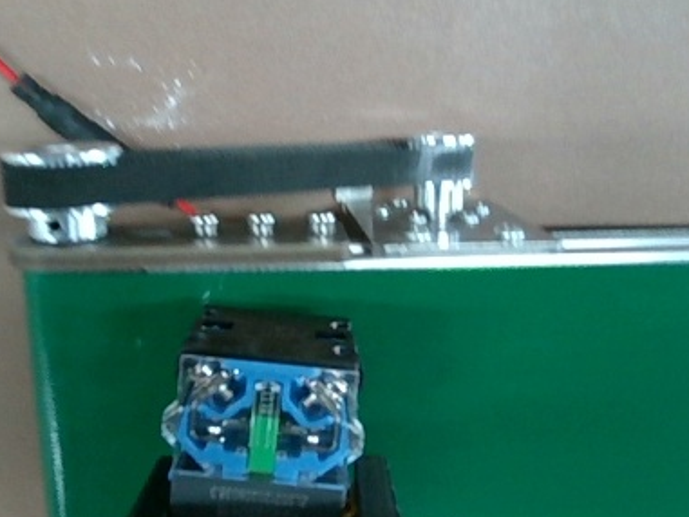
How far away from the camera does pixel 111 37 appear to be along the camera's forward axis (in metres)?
0.211

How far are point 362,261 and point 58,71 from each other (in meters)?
0.117

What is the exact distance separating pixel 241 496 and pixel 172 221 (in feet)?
0.239

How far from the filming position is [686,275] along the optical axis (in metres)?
0.184

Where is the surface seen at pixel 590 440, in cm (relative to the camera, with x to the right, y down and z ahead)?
(6.6, 4.9, 19.4)

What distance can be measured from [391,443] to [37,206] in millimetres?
106

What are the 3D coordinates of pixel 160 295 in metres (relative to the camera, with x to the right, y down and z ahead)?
(-0.044, 0.009, 0.167)

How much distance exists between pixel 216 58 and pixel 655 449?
0.172m

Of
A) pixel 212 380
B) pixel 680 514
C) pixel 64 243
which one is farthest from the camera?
pixel 680 514

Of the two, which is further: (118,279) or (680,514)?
(680,514)

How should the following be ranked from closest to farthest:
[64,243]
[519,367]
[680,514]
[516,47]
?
[64,243] < [519,367] < [680,514] < [516,47]

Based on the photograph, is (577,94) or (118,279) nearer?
(118,279)

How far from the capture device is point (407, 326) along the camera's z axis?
0.580 ft

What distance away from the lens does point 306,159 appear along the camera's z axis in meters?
0.180

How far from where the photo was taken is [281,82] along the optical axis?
0.222m

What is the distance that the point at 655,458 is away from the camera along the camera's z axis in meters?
0.198

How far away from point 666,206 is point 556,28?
0.252 feet

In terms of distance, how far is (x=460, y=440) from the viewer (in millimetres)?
188

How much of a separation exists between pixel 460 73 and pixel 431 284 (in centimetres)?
8.9

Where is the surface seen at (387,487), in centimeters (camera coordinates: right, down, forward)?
(0.9, 4.8, 14.8)

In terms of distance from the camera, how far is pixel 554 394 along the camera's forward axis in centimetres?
18.8

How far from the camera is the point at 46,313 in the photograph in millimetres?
165

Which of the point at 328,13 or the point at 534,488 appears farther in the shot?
the point at 328,13
